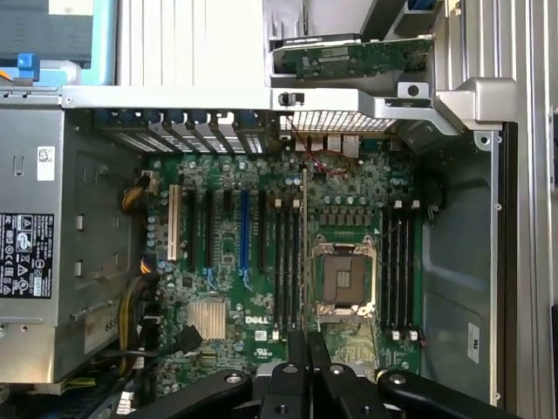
Question: Of the spot at column 495, row 114 and the spot at column 165, row 317, which lies nearer to the camera?
Answer: the spot at column 495, row 114

Question: The spot at column 479, row 192 is how far from the camera in millimetres?
Answer: 284 millimeters

Question: depth of the spot at column 467, row 120
Use millimetres.
Answer: 256 millimeters

